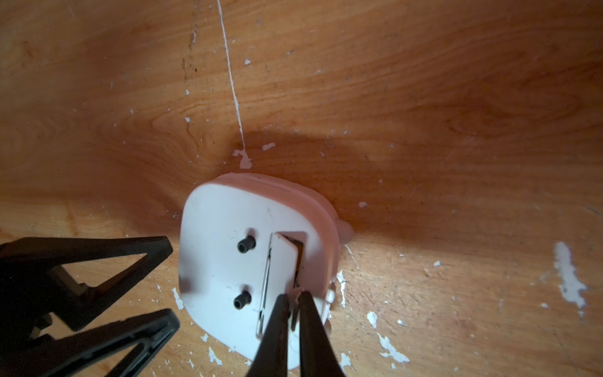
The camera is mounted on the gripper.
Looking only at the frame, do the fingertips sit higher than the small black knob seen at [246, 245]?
No.
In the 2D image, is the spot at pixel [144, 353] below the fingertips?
Yes.
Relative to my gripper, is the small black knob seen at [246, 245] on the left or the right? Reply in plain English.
The small black knob seen at [246, 245] is positioned to the gripper's left.
